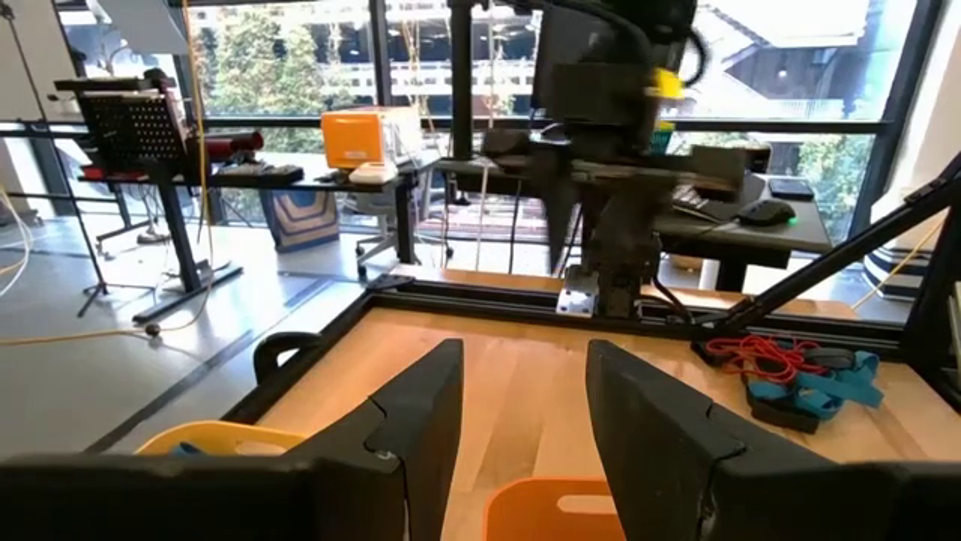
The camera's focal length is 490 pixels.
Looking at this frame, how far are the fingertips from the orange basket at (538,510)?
About 25.0 centimetres
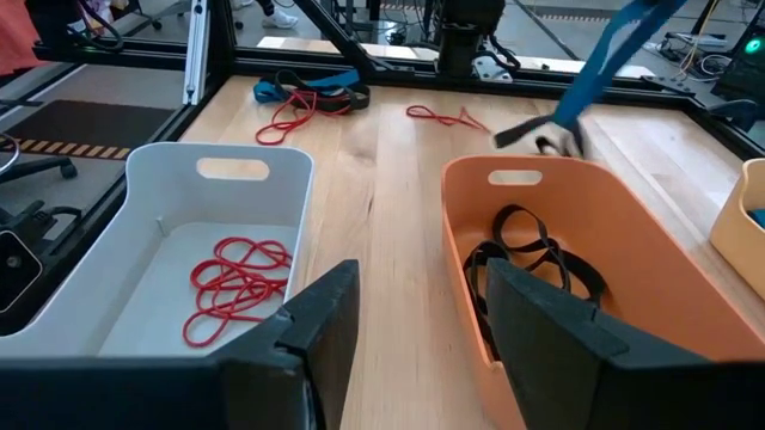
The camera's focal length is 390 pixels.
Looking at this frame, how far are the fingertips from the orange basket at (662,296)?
About 23.4 centimetres
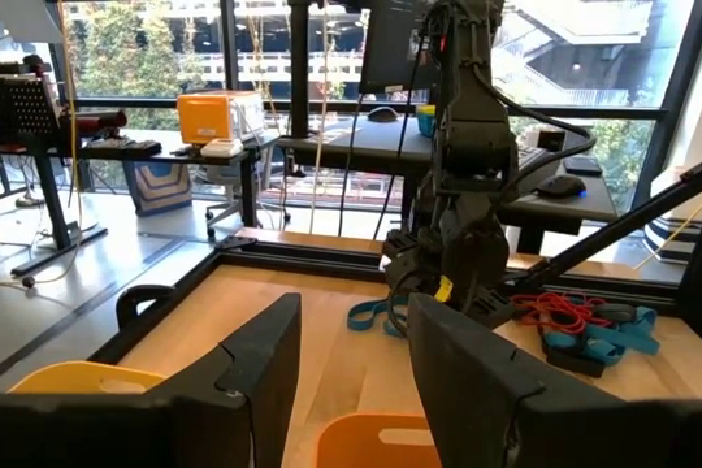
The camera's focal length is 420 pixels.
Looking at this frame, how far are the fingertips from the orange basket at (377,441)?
About 26.9 centimetres
